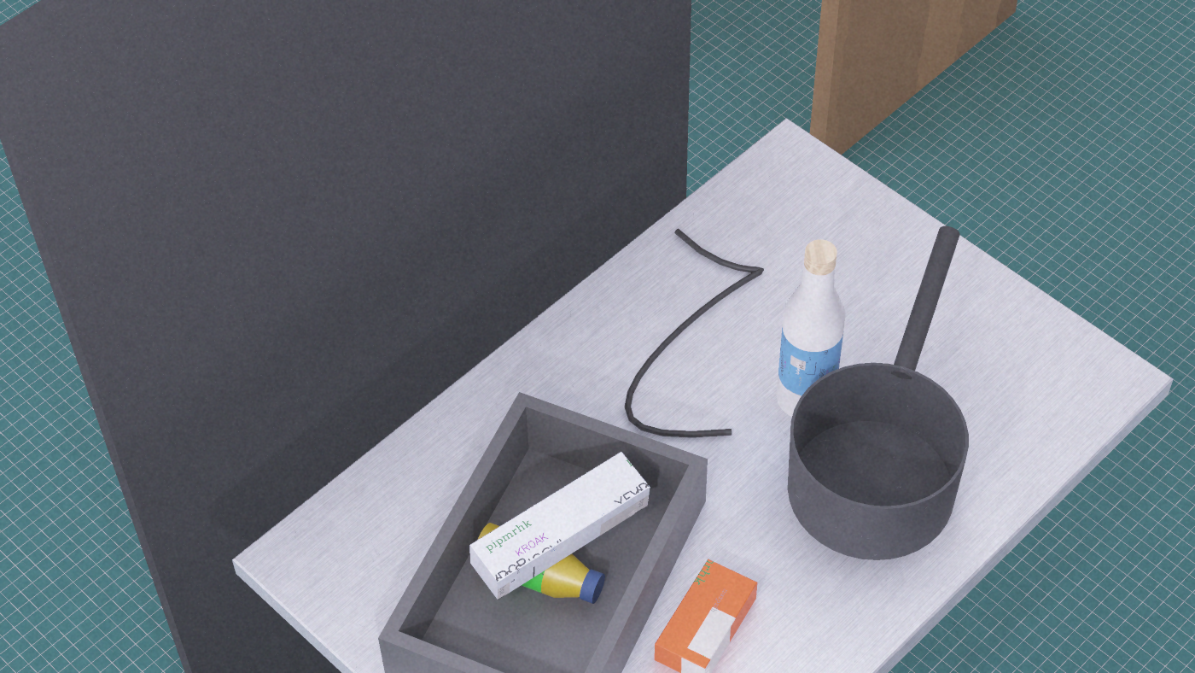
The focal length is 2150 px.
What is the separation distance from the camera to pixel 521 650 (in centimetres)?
202.1

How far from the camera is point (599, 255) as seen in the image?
264.2 cm

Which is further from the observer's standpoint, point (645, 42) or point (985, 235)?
point (985, 235)

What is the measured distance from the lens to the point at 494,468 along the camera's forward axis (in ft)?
6.797

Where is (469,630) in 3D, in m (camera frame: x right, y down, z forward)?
(-0.122, 0.278, 2.034)

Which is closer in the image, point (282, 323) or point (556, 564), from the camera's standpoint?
point (556, 564)

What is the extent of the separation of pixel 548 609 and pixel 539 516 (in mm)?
104

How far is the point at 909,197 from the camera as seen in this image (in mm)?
3357

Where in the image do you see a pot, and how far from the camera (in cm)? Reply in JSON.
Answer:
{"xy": [881, 443], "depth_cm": 215.6}

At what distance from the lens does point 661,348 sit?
2.231 meters

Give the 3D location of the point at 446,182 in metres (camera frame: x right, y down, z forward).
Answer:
(-0.161, -0.164, 2.292)

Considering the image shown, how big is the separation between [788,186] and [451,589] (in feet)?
2.036

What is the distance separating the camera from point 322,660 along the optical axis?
2.711 meters

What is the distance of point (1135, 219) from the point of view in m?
3.322

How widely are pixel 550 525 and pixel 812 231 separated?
1.712 ft

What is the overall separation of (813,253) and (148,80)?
62.6 centimetres

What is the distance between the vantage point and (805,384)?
2132 millimetres
